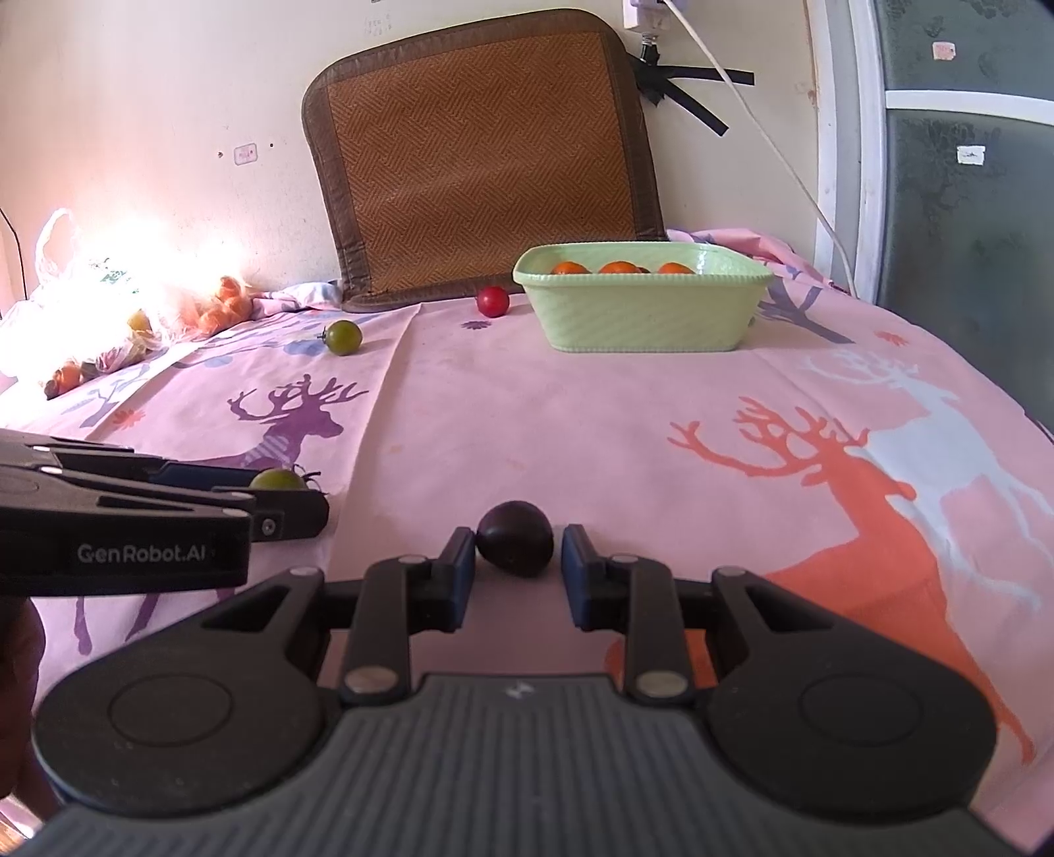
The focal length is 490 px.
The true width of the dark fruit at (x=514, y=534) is 2cm.
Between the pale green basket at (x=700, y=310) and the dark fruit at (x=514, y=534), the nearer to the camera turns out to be the dark fruit.
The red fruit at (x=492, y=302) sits 40cm from the camera.
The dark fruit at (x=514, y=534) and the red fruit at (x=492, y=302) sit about 29cm from each other.
